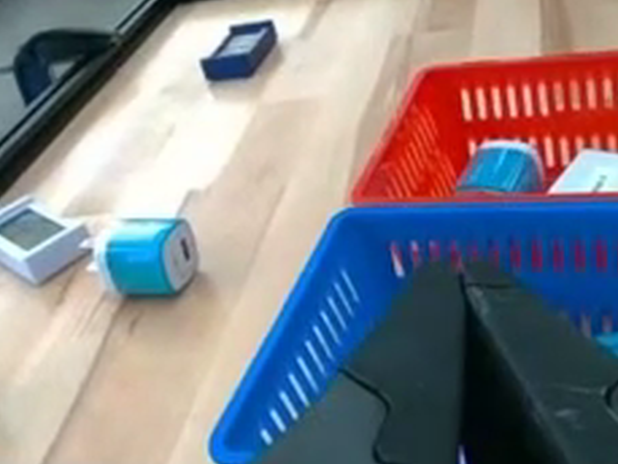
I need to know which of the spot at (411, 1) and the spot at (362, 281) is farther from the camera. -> the spot at (411, 1)
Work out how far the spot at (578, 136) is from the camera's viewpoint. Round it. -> ~37 cm
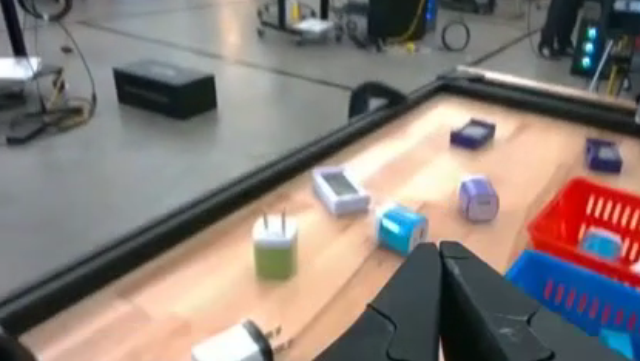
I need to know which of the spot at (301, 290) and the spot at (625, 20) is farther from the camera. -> the spot at (625, 20)
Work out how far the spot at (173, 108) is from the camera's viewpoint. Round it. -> ~284 cm
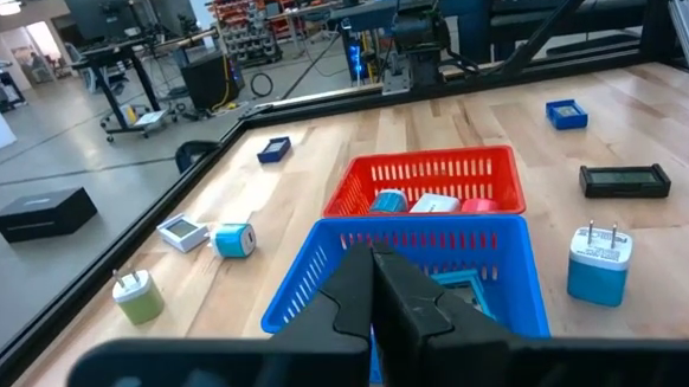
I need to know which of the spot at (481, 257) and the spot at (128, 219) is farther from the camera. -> the spot at (128, 219)
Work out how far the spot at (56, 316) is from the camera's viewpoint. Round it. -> ~34 cm
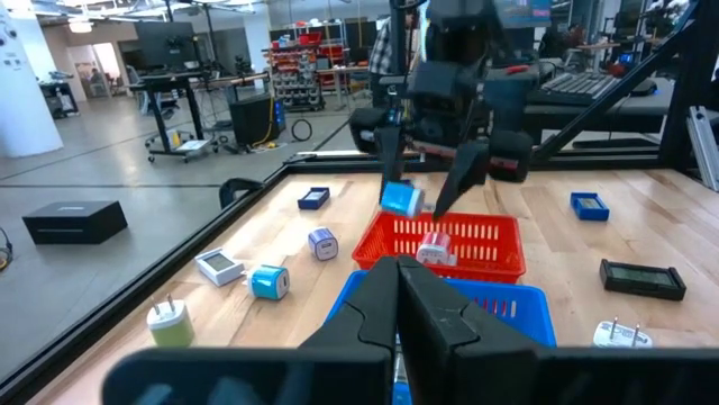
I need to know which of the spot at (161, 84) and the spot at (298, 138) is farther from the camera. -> the spot at (298, 138)
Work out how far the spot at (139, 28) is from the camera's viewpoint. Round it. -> ~331 cm
